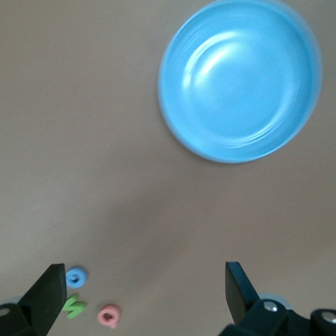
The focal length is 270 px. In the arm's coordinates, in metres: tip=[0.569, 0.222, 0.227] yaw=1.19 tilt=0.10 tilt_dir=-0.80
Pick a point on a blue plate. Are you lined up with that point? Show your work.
Blue plate: at (240, 80)
Where the gripper would land: (160, 176)
Error right in the image ≈ 0.107 m
Error up in the image ≈ 0.130 m
Image right, in the arm's axes = (cos(yaw), sin(yaw)) = (cos(1.19), sin(1.19)) = (0.372, 0.928)
Image up, in the arm's axes = (-sin(yaw), cos(yaw)) = (-0.928, 0.372)
Move = error right × image right + error up × image up = 0.107 × (0.372, 0.928) + 0.130 × (-0.928, 0.372) = (-0.081, 0.148) m
Goal = tip + move = (0.569, 0.222) + (-0.081, 0.148) = (0.488, 0.370) m
Distance to move = √((-0.081)² + 0.148²) = 0.169 m
Lined up (within 0.02 m)? 0.169 ≥ 0.02, so no
